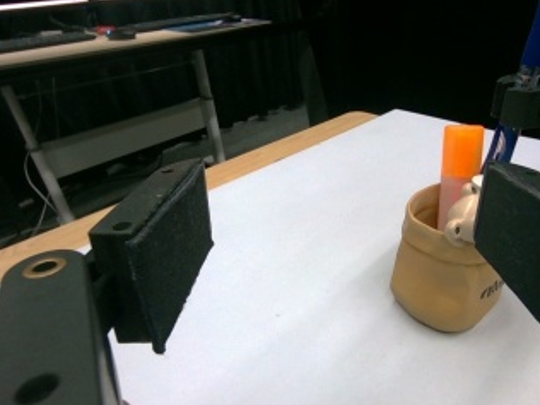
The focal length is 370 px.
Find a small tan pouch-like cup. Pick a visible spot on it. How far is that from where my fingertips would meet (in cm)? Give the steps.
Where the fingertips would meet: pixel (348, 207), depth ≈ 11.2 cm
Small tan pouch-like cup: pixel (445, 281), depth ≈ 23.6 cm
Forward = object depth - fingertip depth = 23.6 - 11.2 = 12.4 cm
Right of the fingertips ≈ 7.3 cm
Down from the fingertips ≈ 4.9 cm
Straight-line distance = √(forward² + right² + down²) = √(12.4² + 7.3² + 4.9²) = 15.2 cm
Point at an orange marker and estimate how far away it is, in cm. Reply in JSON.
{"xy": [463, 142], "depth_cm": 25.4}
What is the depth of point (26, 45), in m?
1.154
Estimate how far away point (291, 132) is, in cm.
236.1
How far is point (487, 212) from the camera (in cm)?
10.6
